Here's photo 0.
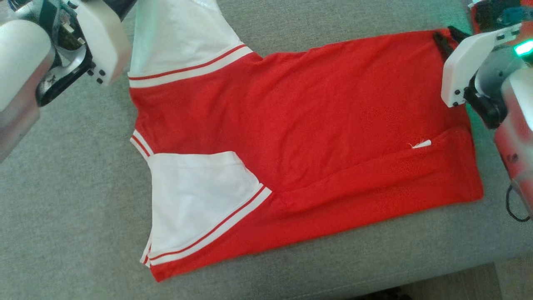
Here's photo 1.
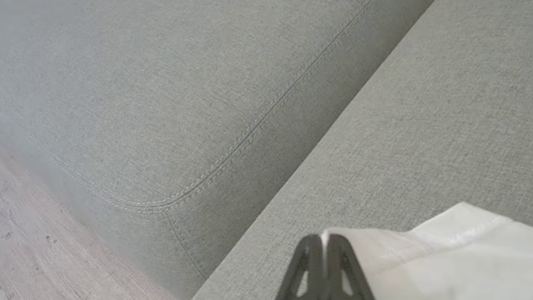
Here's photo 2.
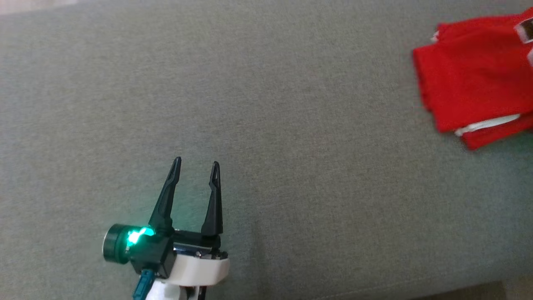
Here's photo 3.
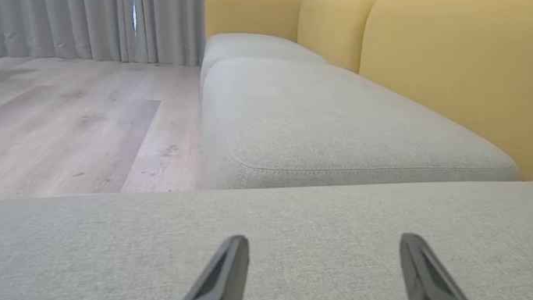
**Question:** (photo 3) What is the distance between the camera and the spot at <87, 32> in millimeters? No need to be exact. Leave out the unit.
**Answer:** 3427

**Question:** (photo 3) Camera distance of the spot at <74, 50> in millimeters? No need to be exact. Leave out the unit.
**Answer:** 3450

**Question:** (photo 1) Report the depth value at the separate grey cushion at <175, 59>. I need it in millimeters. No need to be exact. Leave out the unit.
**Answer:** 471

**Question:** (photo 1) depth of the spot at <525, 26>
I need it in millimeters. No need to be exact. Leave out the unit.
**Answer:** 280

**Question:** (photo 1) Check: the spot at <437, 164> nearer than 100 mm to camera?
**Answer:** nope

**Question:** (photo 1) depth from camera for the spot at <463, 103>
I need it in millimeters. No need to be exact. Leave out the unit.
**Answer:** 252

